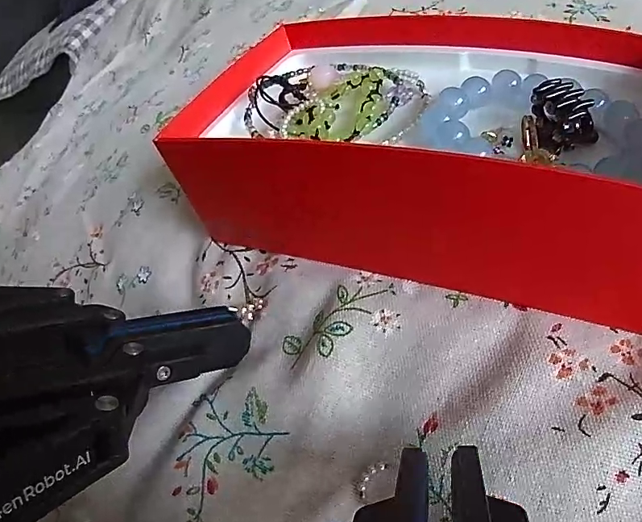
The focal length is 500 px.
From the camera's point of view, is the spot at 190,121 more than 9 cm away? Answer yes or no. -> yes
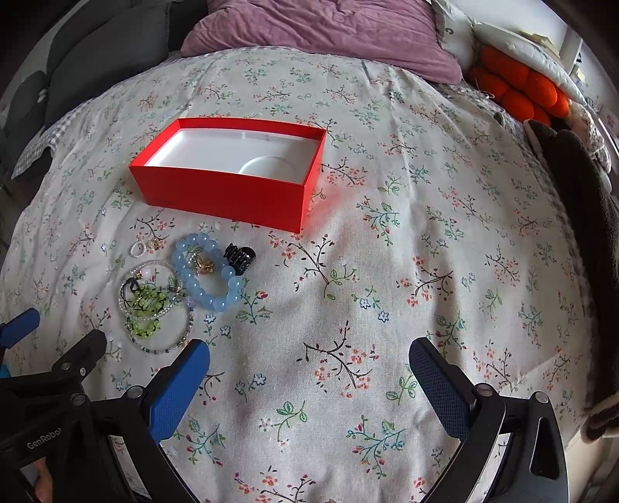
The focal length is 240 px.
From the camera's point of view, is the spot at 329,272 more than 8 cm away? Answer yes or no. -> yes
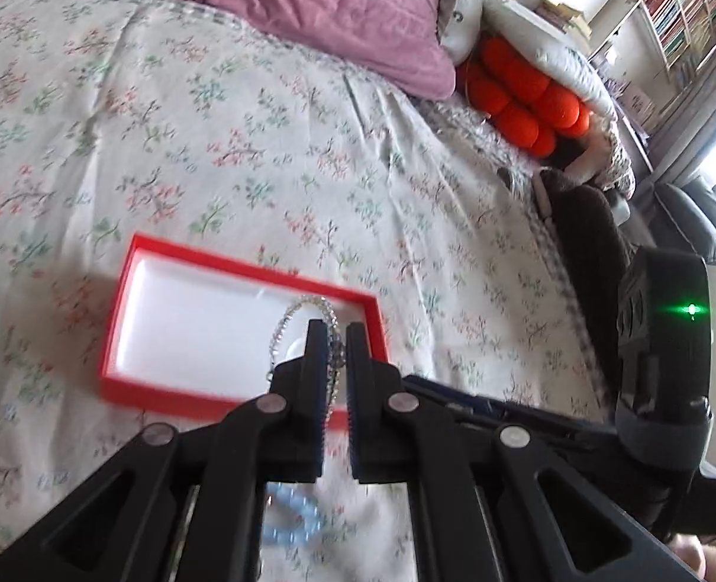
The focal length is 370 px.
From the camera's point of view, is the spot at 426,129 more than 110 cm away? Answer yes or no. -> no
